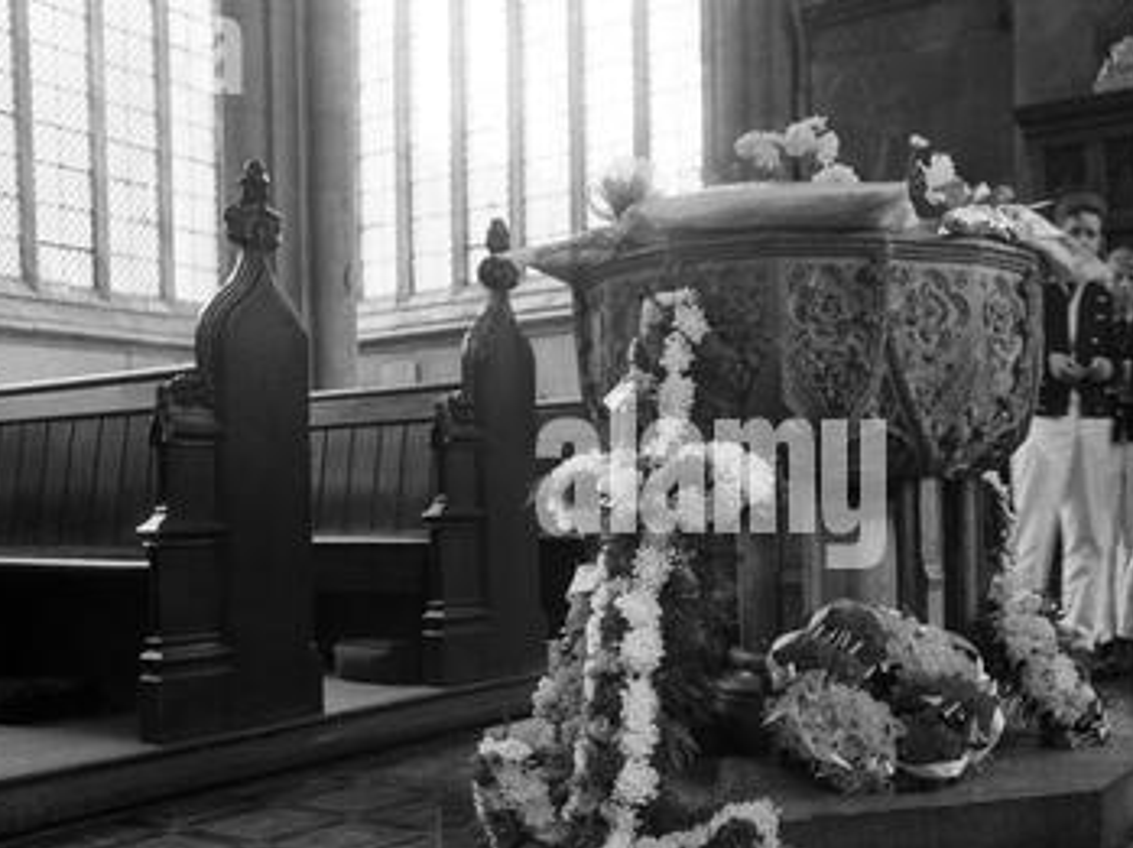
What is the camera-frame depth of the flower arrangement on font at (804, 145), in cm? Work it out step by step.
Opposite edges: (733, 149), (842, 149)
True size parallel to the image plane ≈ 28.0 cm
Size in the image = 842 − 733 = 109 px
Focal length ≈ 1370 px
Depth = focal length × true size / size in the image = 1370 × 28.0 / 109 = 351.9 cm
